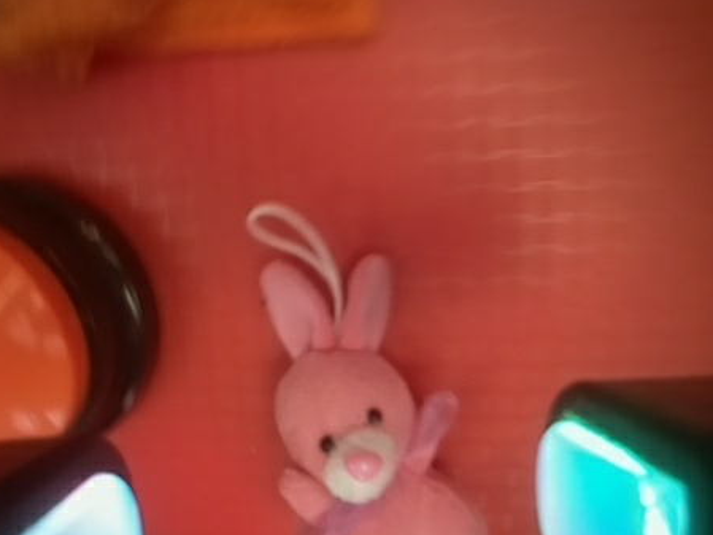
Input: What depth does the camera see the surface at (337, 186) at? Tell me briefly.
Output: It's about 13.4 centimetres away.
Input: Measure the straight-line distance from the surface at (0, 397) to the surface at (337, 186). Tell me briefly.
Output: That's roughly 9.8 centimetres.
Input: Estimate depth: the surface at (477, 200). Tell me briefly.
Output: The surface at (477, 200) sits about 13.3 centimetres away.
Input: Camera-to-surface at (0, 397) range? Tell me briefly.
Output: 11.9 centimetres.
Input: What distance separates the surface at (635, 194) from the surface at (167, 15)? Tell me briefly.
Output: Approximately 12.2 centimetres.
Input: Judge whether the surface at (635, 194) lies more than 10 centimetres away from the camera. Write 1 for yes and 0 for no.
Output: 1
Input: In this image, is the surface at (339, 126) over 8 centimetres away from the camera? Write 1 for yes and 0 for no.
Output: 1
